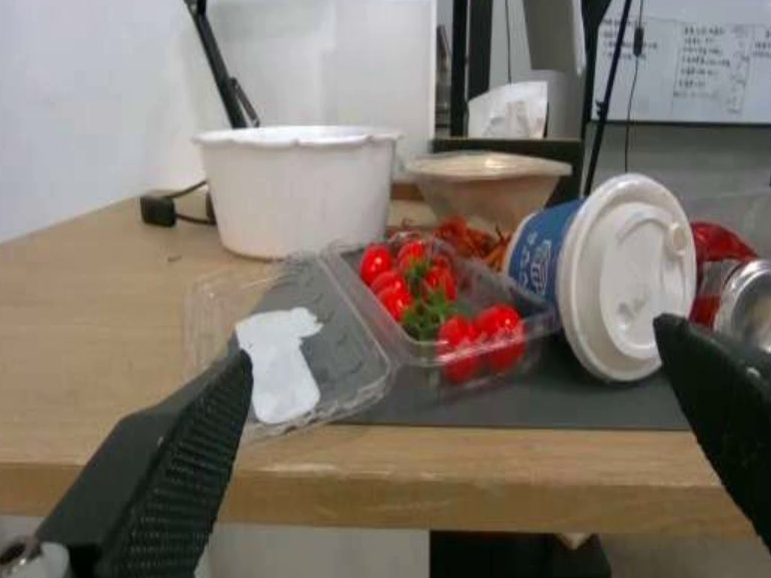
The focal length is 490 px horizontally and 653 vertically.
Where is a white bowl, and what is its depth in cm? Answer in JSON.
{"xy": [295, 190], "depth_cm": 45.3}
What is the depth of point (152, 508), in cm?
7.4
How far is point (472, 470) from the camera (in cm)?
21.7
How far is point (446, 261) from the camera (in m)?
0.39
